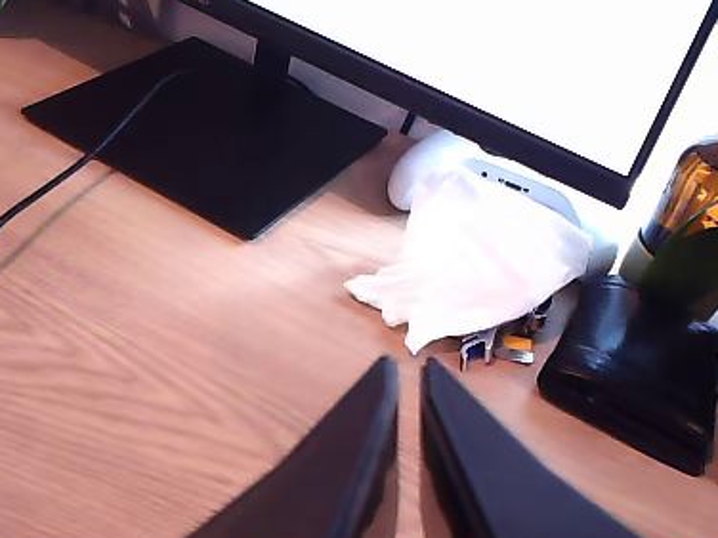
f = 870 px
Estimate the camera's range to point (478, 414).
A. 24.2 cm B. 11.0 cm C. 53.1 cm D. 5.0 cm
B
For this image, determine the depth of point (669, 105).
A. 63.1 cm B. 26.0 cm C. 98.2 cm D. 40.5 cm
D
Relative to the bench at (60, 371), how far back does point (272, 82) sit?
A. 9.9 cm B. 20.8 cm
B
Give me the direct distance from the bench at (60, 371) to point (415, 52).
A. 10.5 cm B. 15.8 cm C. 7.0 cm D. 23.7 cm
D
